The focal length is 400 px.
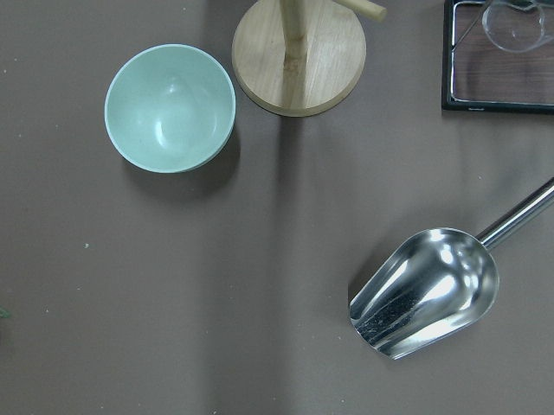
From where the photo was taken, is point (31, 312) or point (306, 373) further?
point (31, 312)

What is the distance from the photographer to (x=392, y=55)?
44.9 centimetres

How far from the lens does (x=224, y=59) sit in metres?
0.464

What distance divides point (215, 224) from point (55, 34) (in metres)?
0.307

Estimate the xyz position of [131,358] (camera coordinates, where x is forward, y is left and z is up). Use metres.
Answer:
(0.432, 0.159, -0.165)

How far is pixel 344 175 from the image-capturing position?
43.7cm

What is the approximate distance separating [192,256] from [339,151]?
0.199 meters

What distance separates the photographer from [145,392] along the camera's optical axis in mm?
427

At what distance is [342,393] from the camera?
0.412m

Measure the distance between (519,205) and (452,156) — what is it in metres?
0.088

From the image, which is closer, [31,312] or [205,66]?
[205,66]

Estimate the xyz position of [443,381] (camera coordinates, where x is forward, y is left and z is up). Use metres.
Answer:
(0.406, -0.168, -0.178)

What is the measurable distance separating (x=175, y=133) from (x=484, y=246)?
0.338m

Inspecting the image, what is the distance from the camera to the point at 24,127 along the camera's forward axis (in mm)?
473

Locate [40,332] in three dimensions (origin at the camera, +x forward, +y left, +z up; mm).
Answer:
(443, 264, -140)

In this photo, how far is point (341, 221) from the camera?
17.01 inches

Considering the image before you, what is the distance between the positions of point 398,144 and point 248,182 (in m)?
0.170

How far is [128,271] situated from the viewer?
443 mm

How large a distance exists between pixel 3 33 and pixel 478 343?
652 mm

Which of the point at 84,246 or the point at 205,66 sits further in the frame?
the point at 84,246

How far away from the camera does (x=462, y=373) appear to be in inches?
15.94
